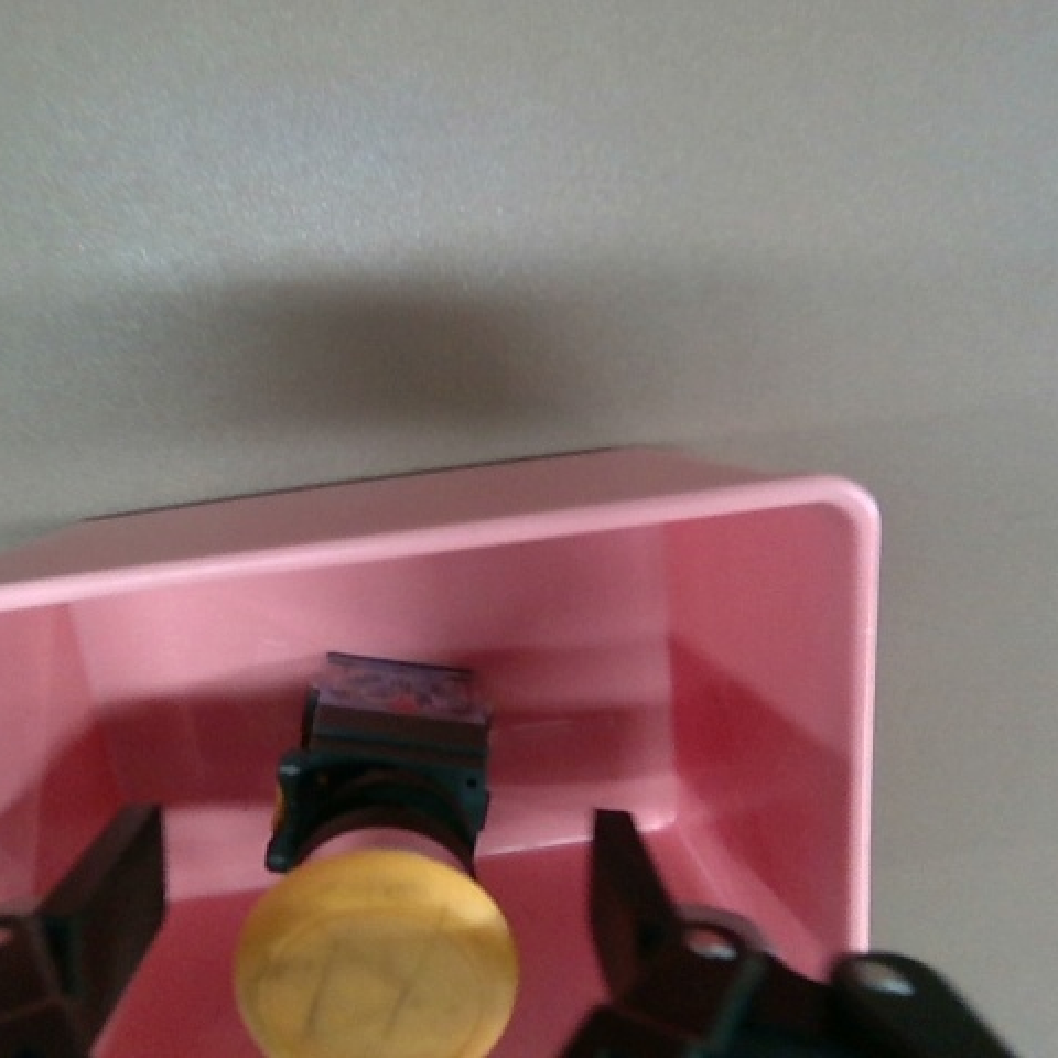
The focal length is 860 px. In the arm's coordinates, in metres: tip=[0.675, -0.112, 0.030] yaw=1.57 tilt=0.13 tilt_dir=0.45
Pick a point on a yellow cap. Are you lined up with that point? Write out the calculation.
Yellow cap: at (378, 948)
Going straight down, the gripper lands at: (383, 761)
Gap right in the picture ≈ 0.000 m
Gap up in the picture ≈ 0.017 m, after correcting for the viewing angle (in raw pixels, the point is below the landing spot)
Picture right, in the arm's axes = (cos(yaw), sin(yaw)) = (cos(1.57), sin(1.57)) = (0.001, 1.000)
Picture up, in the arm's axes = (-sin(yaw), cos(yaw)) = (-1.000, 0.001)
Move = gap right × picture right + gap up × picture up = 0.000 × (0.001, 1.000) + 0.017 × (-1.000, 0.001) = (-0.017, 0.000) m
Goal = tip + move = (0.675, -0.112) + (-0.017, 0.000) = (0.658, -0.112) m
Length of the move = √((-0.017)² + 0.000²) = 0.017 m
Lined up (within 0.02 m)? 0.017 < 0.02, so yes
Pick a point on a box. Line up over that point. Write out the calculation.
Box: at (657, 611)
Going straight down, the gripper lands at: (383, 761)
Gap right in the picture ≈ 0.062 m
Gap up in the picture ≈ 0.034 m
Picture right, in the arm's axes = (cos(yaw), sin(yaw)) = (cos(1.57), sin(1.57)) = (0.001, 1.000)
Picture up, in the arm's axes = (-sin(yaw), cos(yaw)) = (-1.000, 0.001)
Move = gap right × picture right + gap up × picture up = 0.062 × (0.001, 1.000) + 0.034 × (-1.000, 0.001) = (-0.034, 0.062) m
Goal = tip + move = (0.675, -0.112) + (-0.034, 0.062) = (0.641, -0.050) m
Length of the move = √((-0.034)² + 0.062²) = 0.071 m
Lined up already (within 0.02 m)? 0.071 ≥ 0.02, so no
